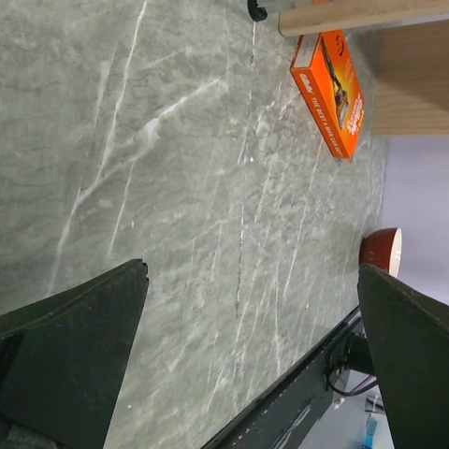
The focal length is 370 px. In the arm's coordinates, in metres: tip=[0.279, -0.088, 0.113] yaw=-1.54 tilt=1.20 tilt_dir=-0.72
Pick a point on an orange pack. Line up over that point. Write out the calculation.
Orange pack: pixel (322, 69)
Going straight down, the gripper lands at: (90, 244)
Gap right in the picture ≈ 0.265 m
Gap up in the picture ≈ 0.154 m
Picture right, in the arm's axes = (cos(yaw), sin(yaw)) = (cos(-1.54), sin(-1.54)) = (0.031, -1.000)
Picture up, in the arm's axes = (-sin(yaw), cos(yaw)) = (1.000, 0.031)
Move = gap right × picture right + gap up × picture up = 0.265 × (0.031, -1.000) + 0.154 × (1.000, 0.031) = (0.162, -0.260) m
Target = tip + move = (0.279, -0.088) + (0.162, -0.260) = (0.441, -0.348) m
Length of the move = √(0.162² + (-0.260)²) = 0.306 m
Lined up to begin with (within 0.02 m)? 0.306 ≥ 0.02, so no
